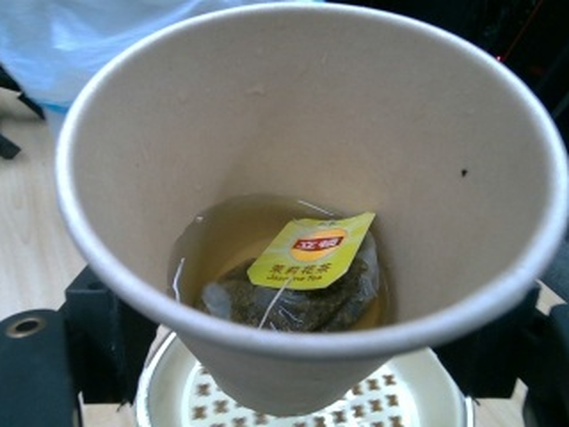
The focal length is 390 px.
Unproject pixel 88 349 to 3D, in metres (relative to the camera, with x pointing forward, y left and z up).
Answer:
(0.068, 0.036, -0.025)

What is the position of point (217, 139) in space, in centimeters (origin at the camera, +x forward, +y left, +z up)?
(9.6, 1.7, 1.9)

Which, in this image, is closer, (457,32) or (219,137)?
(219,137)

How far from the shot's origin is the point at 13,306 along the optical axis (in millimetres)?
302

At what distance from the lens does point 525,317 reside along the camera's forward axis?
0.241 ft

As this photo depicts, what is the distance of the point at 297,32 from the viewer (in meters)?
0.084

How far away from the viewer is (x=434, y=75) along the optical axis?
0.079m

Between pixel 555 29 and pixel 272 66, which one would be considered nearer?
pixel 272 66

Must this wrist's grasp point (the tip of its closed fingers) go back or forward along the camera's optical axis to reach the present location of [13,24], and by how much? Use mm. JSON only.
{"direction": "forward", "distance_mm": 134}

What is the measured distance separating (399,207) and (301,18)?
0.050 metres

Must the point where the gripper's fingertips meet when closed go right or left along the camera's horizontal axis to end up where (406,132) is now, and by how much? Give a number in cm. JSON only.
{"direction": "right", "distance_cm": 2.9}

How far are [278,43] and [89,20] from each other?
193 millimetres

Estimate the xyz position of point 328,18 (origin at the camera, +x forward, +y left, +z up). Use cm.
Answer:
(8.2, -0.9, 4.1)

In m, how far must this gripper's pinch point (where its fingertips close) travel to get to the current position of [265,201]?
0.019

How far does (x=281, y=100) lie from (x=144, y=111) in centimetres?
3.5

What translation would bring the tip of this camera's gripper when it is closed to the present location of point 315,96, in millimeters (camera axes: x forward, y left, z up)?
(-18, -9, 35)

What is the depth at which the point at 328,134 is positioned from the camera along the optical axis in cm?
10.3

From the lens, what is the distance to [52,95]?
0.850 ft

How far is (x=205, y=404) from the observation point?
0.631 feet

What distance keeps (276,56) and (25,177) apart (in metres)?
0.419

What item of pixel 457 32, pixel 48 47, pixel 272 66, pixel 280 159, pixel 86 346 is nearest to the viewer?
pixel 86 346

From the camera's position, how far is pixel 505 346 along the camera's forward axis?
0.075 metres

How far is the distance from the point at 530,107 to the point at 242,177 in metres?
0.073

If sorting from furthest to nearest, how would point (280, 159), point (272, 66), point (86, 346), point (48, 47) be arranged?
point (48, 47), point (280, 159), point (272, 66), point (86, 346)

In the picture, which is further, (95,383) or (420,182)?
(420,182)

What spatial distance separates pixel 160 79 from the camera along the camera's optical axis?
0.076m
